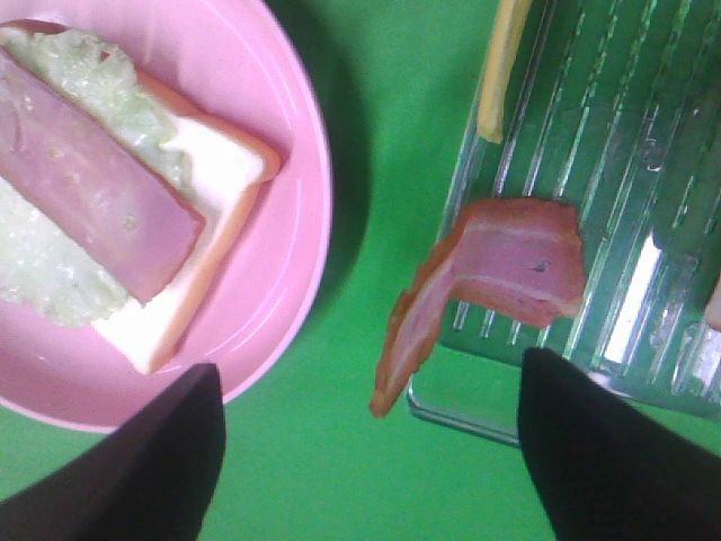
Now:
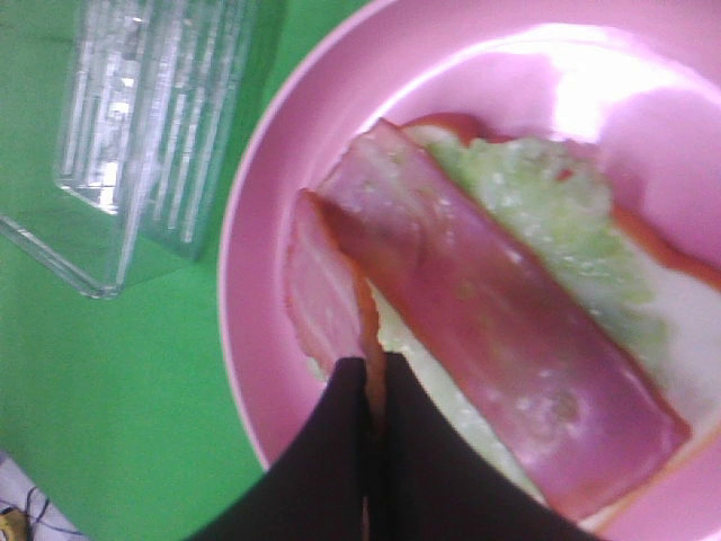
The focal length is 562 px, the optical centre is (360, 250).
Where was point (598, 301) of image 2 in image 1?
[141, 145]
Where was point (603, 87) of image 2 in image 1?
out of view
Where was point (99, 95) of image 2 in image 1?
out of view
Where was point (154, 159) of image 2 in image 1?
out of view
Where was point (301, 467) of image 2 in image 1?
on the gripper
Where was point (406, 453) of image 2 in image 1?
on the gripper
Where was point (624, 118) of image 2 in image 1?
[154, 16]
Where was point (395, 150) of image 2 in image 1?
out of view
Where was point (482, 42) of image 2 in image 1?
out of view
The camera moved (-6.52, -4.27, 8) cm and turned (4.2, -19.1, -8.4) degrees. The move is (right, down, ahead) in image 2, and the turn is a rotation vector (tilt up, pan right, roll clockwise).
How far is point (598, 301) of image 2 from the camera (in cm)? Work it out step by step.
Same point in image 1: (141, 145)
Lens distortion: small
Corrected for the turn = (141, 145) rotated by (-4.2, 19.1, 8.4) degrees = (352, 177)
Disparity in x = 352 - 598 = -246 px
Pixels from centre = 352 - 360 = -8 px
Depth = (focal length · move right - pixels from centre · move ahead) / disparity = (562 · (-6.52) - (-8) · 8) / (-246) = (-3664.24 - (-64)) / (-246) = -3600.24 / (-246) = 14.6 cm
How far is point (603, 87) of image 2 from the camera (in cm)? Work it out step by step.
Same point in image 1: out of view, so can't triangulate
Depth by eye ≈ 16.5 cm
